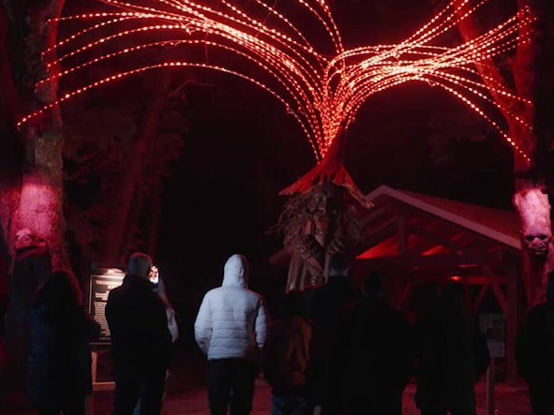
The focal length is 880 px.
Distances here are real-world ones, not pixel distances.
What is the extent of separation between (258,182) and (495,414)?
65.9ft

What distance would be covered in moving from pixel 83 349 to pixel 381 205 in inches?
592

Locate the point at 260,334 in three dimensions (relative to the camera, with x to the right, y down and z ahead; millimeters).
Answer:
(-147, 1112, 7639)

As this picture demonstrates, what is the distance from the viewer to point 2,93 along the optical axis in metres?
11.3

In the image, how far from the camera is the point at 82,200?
24.9 m

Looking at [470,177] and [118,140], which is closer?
[118,140]

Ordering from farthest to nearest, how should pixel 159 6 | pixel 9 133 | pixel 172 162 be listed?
pixel 172 162, pixel 159 6, pixel 9 133

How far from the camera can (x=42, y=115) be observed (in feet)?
37.4

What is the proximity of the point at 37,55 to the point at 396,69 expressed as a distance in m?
4.48

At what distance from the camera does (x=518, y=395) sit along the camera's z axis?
677 inches

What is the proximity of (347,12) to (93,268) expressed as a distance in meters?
18.1

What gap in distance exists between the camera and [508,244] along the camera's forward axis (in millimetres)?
18805

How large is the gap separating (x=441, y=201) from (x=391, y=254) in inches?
95.6

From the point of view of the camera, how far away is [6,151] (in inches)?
451

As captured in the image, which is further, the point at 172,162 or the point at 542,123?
the point at 172,162

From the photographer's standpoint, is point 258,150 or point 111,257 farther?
point 258,150

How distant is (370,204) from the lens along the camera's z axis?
10107 mm

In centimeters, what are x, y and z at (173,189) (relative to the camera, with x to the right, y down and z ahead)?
(-383, -66, 3296)

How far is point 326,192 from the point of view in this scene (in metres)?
9.73

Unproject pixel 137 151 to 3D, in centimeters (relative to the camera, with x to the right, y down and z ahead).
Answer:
(-305, -123, 1945)

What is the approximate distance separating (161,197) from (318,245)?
21022mm

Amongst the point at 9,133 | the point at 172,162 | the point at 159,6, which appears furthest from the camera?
the point at 172,162

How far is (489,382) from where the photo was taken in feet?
35.9
